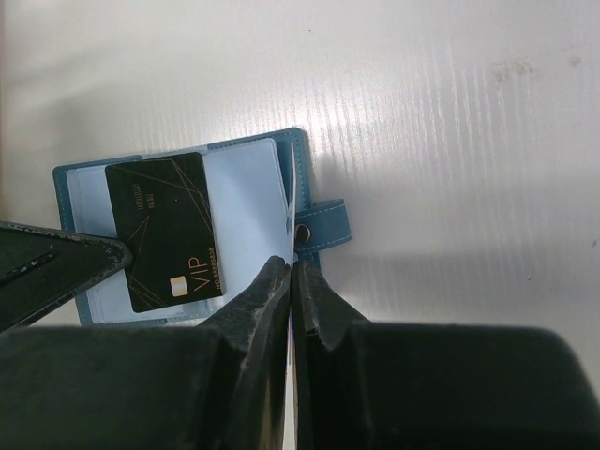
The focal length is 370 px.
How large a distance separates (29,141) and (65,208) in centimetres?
6.4

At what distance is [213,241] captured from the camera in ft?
0.682

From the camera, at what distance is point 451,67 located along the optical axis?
0.173 m

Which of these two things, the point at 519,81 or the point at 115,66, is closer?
the point at 519,81

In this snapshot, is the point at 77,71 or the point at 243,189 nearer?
the point at 243,189

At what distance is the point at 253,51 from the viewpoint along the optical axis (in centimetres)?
20.0

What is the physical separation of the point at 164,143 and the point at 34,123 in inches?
4.16

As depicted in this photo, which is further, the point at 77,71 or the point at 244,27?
the point at 77,71

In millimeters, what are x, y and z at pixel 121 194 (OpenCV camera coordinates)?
(-100, -16, 207)

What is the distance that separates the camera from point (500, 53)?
167mm

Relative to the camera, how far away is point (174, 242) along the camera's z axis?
209mm

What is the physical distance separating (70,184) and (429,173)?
0.214 m

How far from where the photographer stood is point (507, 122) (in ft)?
0.553

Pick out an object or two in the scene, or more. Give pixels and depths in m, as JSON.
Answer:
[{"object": "black VIP credit card", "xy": [169, 230], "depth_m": 0.208}]

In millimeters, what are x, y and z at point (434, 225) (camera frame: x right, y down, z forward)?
(68, 2, 183)

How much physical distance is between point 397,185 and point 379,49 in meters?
0.068

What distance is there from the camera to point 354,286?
0.647ft

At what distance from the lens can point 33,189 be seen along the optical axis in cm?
25.6
